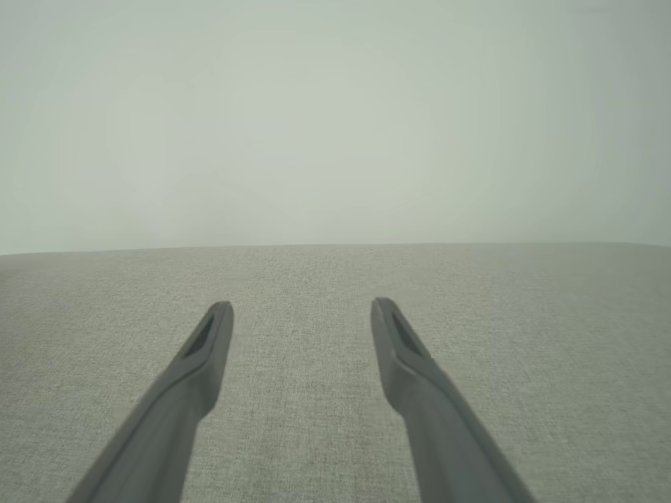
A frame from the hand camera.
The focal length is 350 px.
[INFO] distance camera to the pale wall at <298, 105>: 51.4 cm
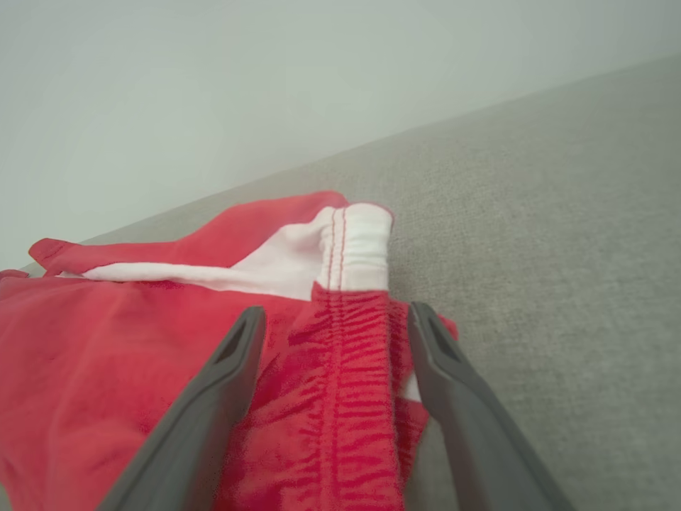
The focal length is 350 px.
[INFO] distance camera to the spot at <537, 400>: 8.9 cm
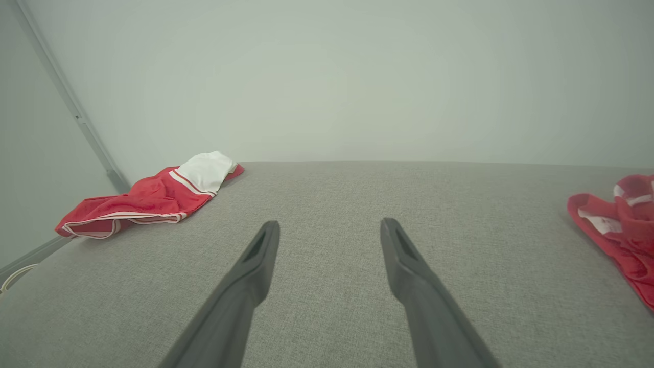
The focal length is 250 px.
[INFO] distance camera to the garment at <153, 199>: 40.3 cm
